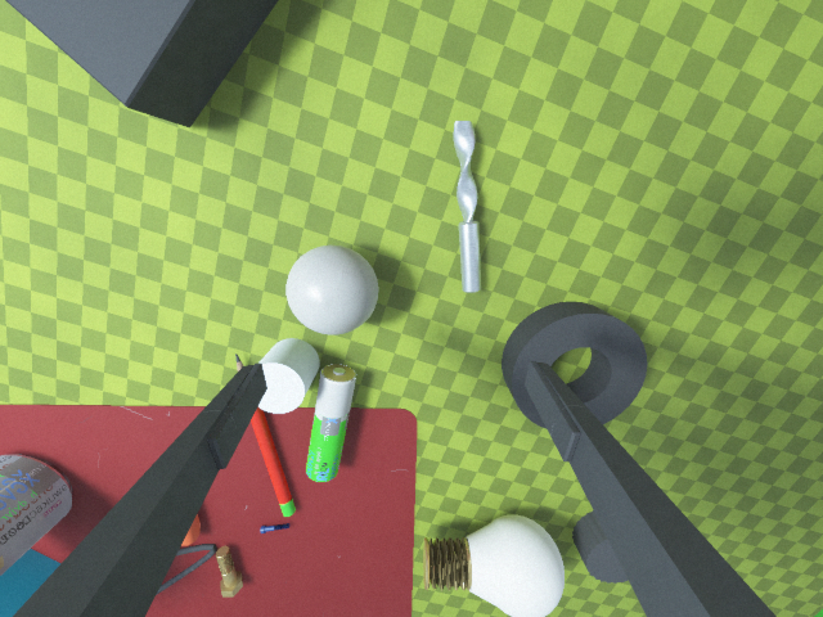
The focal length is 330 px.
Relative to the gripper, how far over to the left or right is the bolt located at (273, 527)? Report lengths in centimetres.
About 8.4 cm to the left, I think.
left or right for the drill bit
Right!
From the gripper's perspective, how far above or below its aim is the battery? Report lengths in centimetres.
6.8 cm down relative to the gripper axis.
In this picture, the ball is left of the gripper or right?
It's left for the ball.
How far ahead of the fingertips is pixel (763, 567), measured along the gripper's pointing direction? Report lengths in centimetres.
About 3.7 cm.
